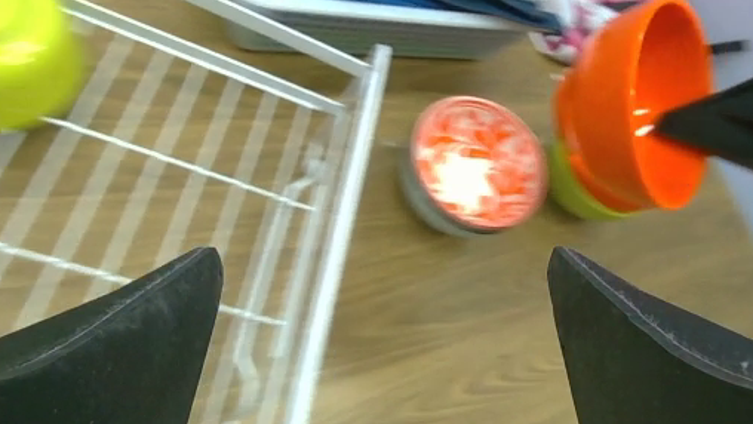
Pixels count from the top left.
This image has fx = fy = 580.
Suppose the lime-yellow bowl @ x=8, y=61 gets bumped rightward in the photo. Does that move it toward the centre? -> yes
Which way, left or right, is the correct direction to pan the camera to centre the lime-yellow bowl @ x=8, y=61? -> left
